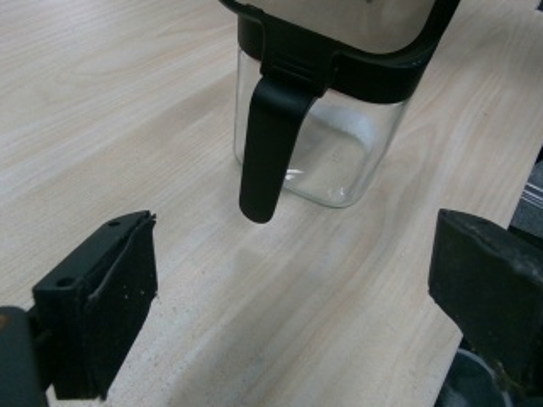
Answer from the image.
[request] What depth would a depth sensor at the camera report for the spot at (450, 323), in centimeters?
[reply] about 15.8 centimetres
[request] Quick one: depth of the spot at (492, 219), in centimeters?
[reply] about 19.7 centimetres
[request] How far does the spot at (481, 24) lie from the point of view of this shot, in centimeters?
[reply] about 35.4 centimetres
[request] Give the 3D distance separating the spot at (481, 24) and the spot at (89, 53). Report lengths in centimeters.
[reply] about 34.9 centimetres
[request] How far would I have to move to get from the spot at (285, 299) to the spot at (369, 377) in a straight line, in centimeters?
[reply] about 4.3 centimetres
